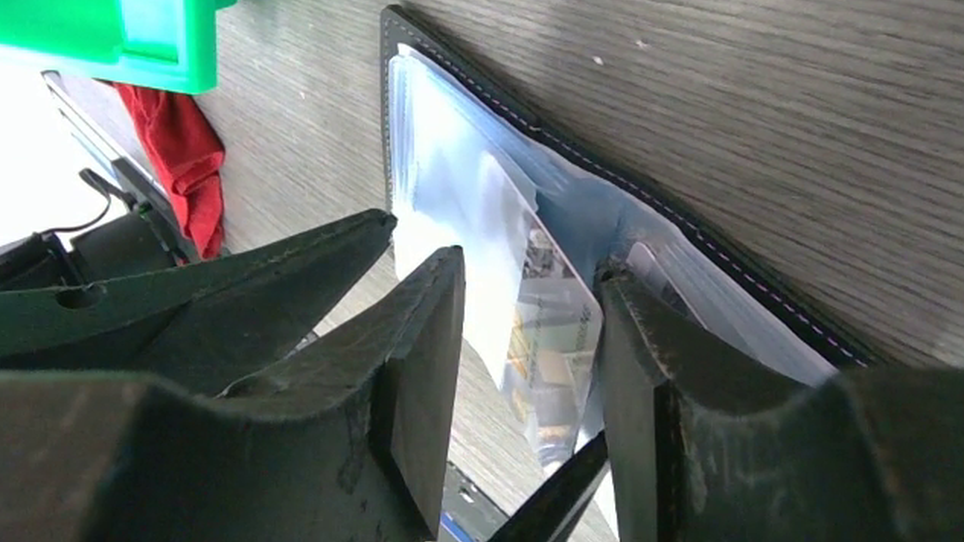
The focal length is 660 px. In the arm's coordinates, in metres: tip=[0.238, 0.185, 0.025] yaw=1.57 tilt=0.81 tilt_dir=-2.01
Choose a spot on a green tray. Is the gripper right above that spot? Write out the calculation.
Green tray: pixel (84, 6)
Going straight down, the gripper lands at: (545, 254)
Offset right in the image: about -0.186 m
Offset up in the image: about 0.028 m
Image right, in the arm's axes = (cos(yaw), sin(yaw)) = (cos(1.57), sin(1.57)) = (0.001, 1.000)
Image up, in the arm's axes = (-sin(yaw), cos(yaw)) = (-1.000, 0.001)
Move = offset right * image right + offset up * image up = -0.186 * (0.001, 1.000) + 0.028 * (-1.000, 0.001) = (-0.028, -0.186) m
Goal = tip + move = (0.238, 0.185) + (-0.028, -0.186) = (0.210, -0.001) m
Length of the move = sqrt((-0.028)^2 + (-0.186)^2) = 0.188 m
Lined up (within 0.02 m)? 0.188 >= 0.02, so no
